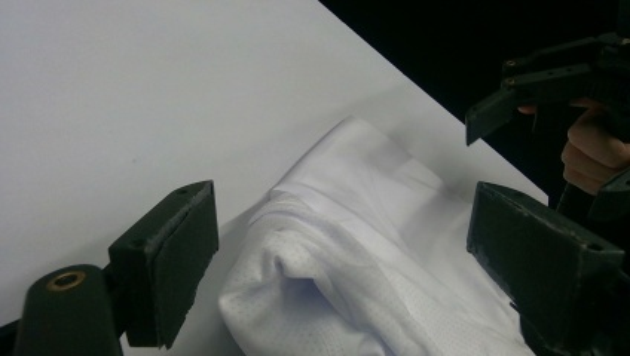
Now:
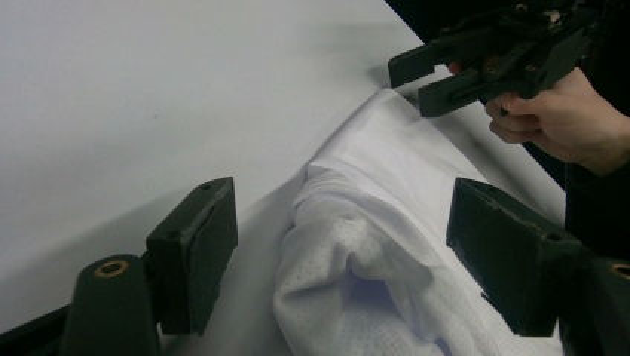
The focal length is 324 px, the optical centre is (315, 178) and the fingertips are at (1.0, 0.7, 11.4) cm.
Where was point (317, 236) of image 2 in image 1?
[252, 246]
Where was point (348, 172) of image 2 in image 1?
[305, 194]
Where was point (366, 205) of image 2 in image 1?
[307, 219]
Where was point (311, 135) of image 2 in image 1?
[276, 164]
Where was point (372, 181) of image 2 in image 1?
[329, 200]
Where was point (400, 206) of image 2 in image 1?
[354, 219]
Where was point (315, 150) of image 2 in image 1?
[280, 177]
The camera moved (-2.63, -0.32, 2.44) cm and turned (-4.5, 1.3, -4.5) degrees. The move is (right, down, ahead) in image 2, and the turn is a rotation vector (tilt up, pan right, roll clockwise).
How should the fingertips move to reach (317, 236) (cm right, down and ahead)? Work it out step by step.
Match in image 1: (252, 246)
Lens distortion: small
Corrected for the turn = (252, 246) rotated by (4.5, -1.3, 4.5) degrees = (241, 215)
Disparity in x = 241 - 317 = -76 px
Pixels from centre = 241 - 315 = -74 px
Depth = (focal length * move right - pixels from centre * move ahead) / disparity = (324 * (-2.63) - (-74) * 2.44) / (-76) = (-852.12 - (-180.56)) / (-76) = -671.56 / (-76) = 8.8 cm
Right of the camera = (x - centre x) * depth / focal length = (317 - 315) * 8.8 / 324 = 0.1 cm
Down from the camera = (y - centre y) * depth / focal length = (236 - 178) * 8.8 / 324 = 1.6 cm
Offset = (right, down, depth) - fingertips = (0.1, 1.6, 8.8) - (1.0, 0.7, 11.4) = (-0.9, 0.9, -2.6) cm
Is that point where the fingertips would close? maybe
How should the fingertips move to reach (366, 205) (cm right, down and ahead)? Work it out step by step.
Match in image 1: (307, 219)
Lens distortion: small
Corrected for the turn = (307, 219) rotated by (4.5, -1.3, 4.5) degrees = (298, 192)
Disparity in x = 298 - 366 = -68 px
Pixels from centre = 298 - 315 = -17 px
Depth = (focal length * move right - pixels from centre * move ahead) / disparity = (324 * (-2.63) - (-17) * 2.44) / (-68) = (-852.12 - (-41.48)) / (-68) = -810.64 / (-68) = 11.9 cm
Right of the camera = (x - centre x) * depth / focal length = (366 - 315) * 11.9 / 324 = 1.9 cm
Down from the camera = (y - centre y) * depth / focal length = (205 - 178) * 11.9 / 324 = 1.0 cm
Offset = (right, down, depth) - fingertips = (1.9, 1.0, 11.9) - (1.0, 0.7, 11.4) = (0.9, 0.3, 0.5) cm
Is that point where the fingertips would close? yes
